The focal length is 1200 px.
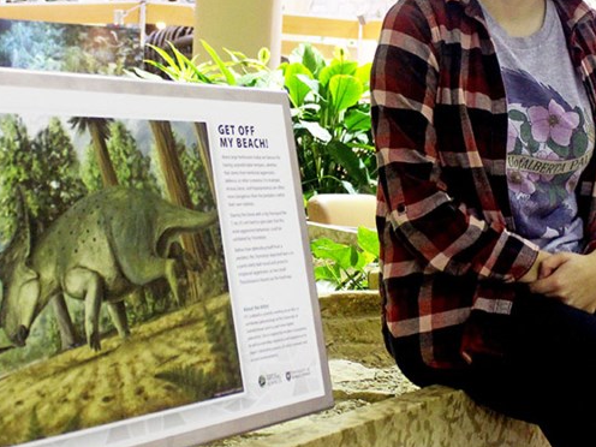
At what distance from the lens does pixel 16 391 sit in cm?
131

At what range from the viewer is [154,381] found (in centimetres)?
147

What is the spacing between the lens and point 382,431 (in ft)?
6.39

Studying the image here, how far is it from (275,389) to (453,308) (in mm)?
636

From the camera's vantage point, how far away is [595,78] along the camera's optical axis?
93.6 inches

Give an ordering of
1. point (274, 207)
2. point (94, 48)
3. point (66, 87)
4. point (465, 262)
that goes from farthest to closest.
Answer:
point (94, 48)
point (465, 262)
point (274, 207)
point (66, 87)

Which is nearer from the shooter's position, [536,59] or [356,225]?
[536,59]

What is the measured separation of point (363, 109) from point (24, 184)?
4000 mm

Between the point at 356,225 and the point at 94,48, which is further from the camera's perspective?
the point at 94,48

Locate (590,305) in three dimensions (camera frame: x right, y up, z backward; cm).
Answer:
(53, -15, -219)

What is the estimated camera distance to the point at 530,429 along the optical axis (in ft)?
8.15

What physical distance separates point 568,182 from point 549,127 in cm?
13

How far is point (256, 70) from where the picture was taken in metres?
7.17

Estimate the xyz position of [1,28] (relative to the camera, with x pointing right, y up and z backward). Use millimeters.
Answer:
(-2664, 1756, -10772)

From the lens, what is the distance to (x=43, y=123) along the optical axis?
1.39 m

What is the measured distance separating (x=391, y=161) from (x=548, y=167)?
12.7 inches

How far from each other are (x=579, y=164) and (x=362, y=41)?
1873 cm

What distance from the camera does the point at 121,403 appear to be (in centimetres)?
142

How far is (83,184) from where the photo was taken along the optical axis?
4.71 ft

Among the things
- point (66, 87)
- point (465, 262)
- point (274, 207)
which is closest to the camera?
point (66, 87)

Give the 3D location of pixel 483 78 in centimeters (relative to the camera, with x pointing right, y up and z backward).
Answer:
(35, 27, -223)

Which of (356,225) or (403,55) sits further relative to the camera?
(356,225)

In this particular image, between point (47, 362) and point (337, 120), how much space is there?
4.01 m
